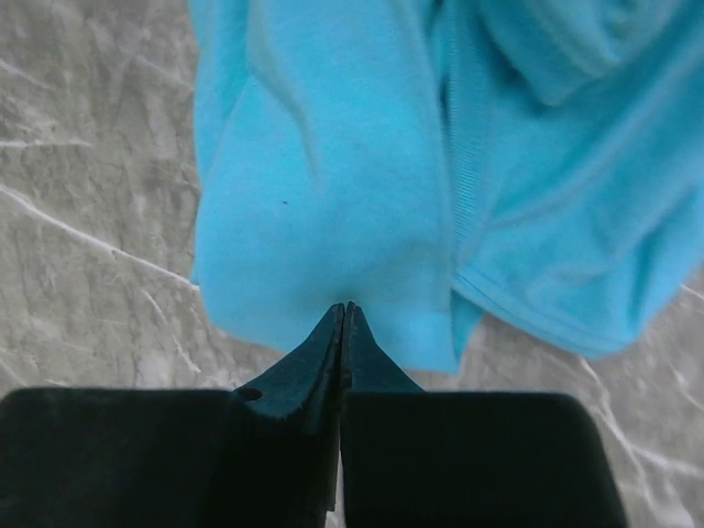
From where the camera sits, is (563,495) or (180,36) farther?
(180,36)

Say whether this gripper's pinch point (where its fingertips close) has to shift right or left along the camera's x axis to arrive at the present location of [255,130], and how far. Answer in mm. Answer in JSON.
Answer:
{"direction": "left", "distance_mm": 28}

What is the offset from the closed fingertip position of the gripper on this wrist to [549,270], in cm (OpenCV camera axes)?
(7.3, -1.6, 0.4)

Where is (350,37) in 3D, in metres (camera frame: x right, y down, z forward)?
(-0.003, -0.060, 0.116)

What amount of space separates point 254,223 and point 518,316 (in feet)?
0.327

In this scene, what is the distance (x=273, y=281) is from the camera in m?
0.141

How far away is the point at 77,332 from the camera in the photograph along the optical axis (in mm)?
199

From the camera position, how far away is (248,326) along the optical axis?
158 mm

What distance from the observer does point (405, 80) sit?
0.116m

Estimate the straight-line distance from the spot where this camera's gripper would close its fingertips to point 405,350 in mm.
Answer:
32

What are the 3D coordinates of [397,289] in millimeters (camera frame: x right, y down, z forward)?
(12, 9, 146)

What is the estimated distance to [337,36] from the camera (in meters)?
0.117

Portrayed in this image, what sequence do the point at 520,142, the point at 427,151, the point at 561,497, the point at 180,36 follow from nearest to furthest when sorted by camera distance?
1. the point at 561,497
2. the point at 427,151
3. the point at 520,142
4. the point at 180,36

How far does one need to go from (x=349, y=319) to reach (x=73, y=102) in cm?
14.7

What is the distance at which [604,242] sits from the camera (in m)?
0.149

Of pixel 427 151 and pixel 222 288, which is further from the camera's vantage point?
pixel 222 288

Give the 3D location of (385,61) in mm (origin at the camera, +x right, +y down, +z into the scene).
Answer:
(7, -54, 116)

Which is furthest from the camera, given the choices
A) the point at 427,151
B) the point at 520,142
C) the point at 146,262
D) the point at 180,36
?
the point at 146,262

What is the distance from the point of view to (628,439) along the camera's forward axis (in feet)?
0.654

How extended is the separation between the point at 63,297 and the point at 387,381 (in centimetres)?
18.0

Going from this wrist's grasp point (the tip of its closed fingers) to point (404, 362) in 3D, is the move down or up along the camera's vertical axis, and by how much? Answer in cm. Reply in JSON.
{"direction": "down", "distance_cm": 2.1}

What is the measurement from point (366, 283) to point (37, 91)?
0.512 feet

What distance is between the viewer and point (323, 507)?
0.079 m

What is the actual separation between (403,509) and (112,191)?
19.3 centimetres

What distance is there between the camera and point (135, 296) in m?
0.193

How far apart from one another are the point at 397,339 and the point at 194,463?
13.6 centimetres
